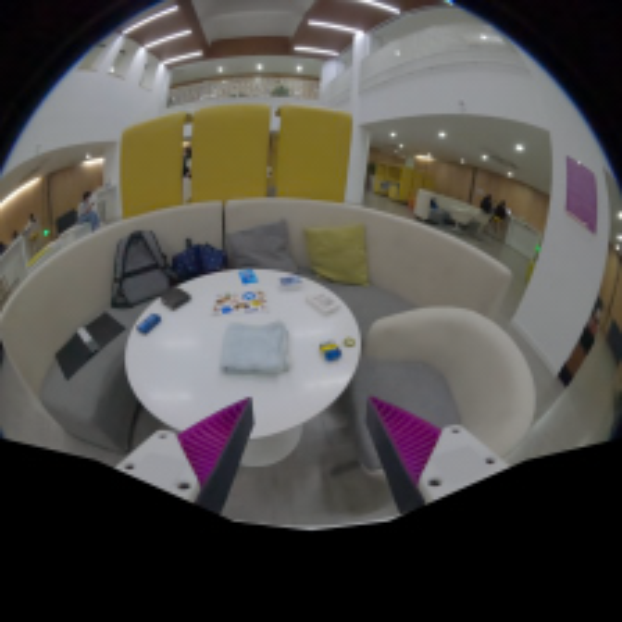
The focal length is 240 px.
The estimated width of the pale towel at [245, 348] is 19.0 centimetres.
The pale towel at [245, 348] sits 68.4 centimetres from the camera.
